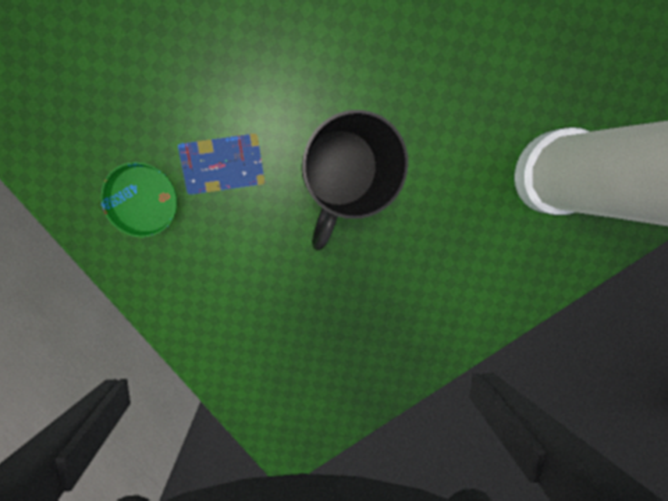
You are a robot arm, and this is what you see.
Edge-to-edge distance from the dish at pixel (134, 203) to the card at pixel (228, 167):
1.2 cm
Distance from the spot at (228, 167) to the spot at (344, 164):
12.5 cm
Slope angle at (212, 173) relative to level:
0°
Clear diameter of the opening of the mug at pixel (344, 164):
8.0 cm
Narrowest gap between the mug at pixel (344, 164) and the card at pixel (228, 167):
4.2 cm
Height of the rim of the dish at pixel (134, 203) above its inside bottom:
1.3 cm
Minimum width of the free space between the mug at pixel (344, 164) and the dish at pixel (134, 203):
13.5 cm
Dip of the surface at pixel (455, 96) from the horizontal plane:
0°
